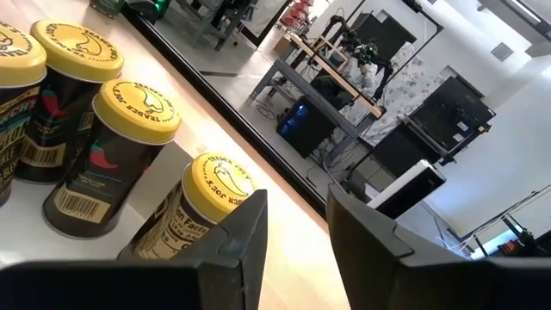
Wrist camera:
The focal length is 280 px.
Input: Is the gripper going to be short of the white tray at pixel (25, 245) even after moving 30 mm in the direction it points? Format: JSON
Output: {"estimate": true}
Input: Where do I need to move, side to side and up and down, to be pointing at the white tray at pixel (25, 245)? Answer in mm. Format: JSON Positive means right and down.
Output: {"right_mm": -167, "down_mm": 60}
